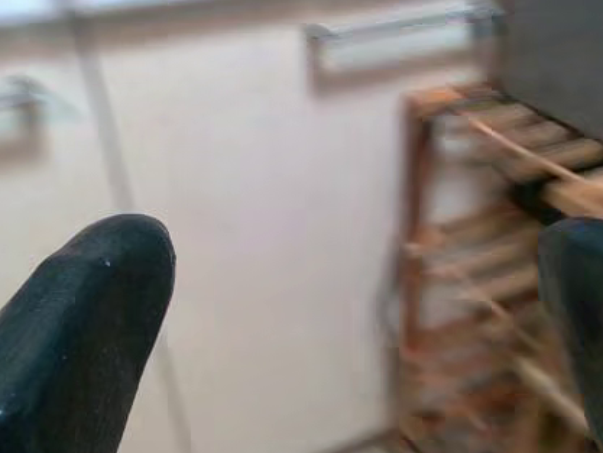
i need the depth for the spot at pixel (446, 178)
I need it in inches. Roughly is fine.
27 inches, roughly.
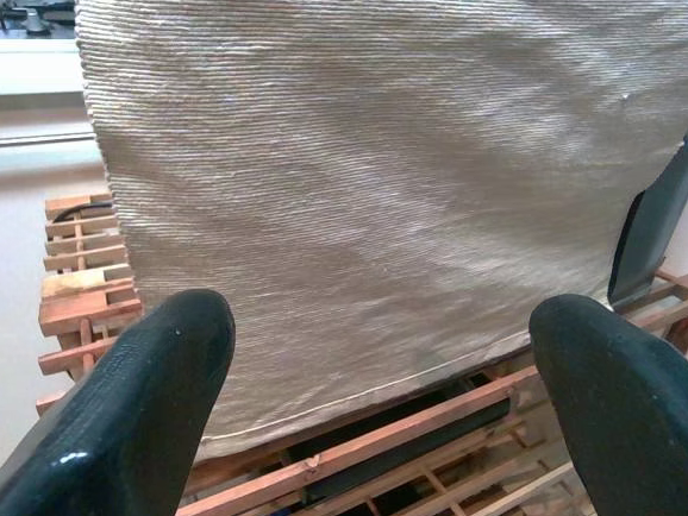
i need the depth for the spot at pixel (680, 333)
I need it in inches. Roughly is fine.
20 inches, roughly.
